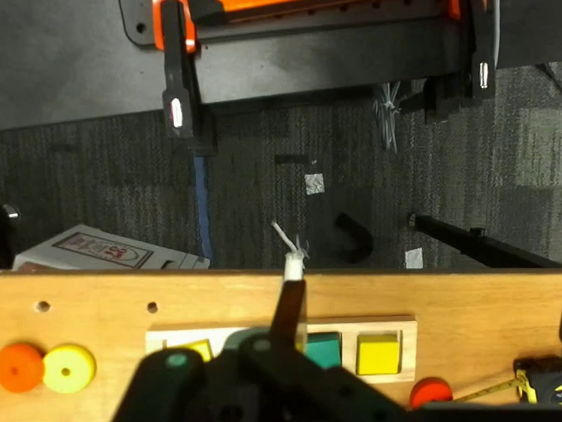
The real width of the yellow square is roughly 38 millimeters.
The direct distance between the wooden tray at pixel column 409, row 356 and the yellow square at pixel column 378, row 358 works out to 27 millimeters.
